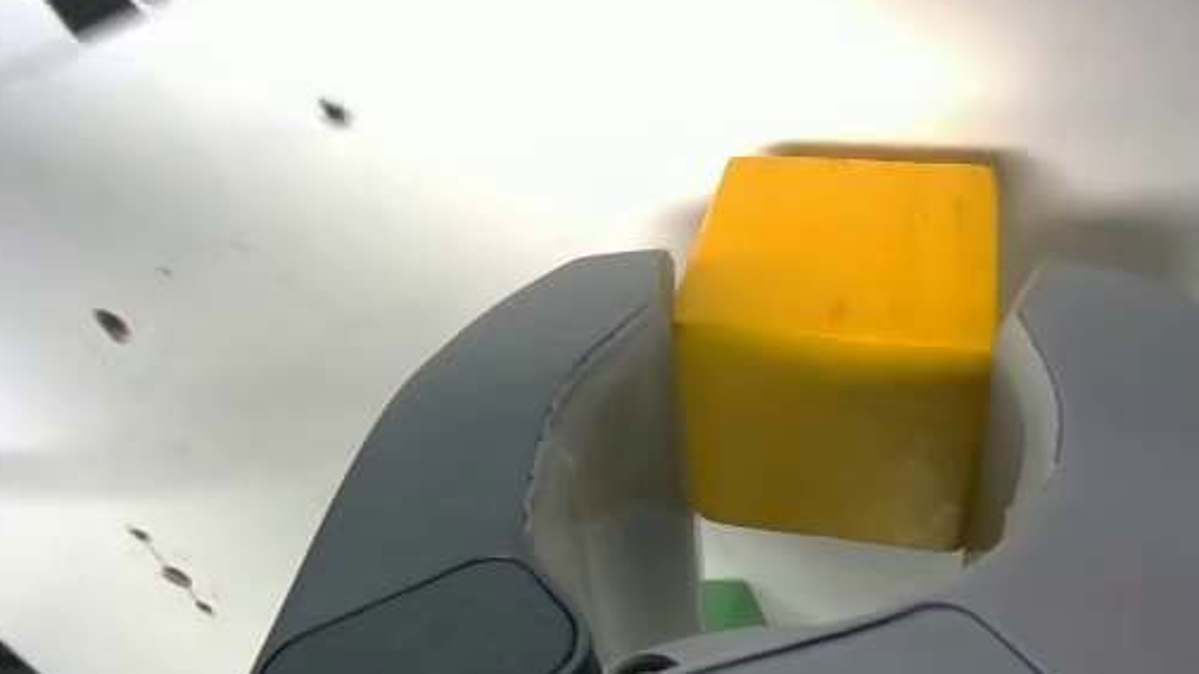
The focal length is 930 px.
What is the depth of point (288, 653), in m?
0.071
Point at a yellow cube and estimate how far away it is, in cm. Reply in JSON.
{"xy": [836, 300], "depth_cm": 11.5}
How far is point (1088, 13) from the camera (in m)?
0.129
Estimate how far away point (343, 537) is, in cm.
8.0
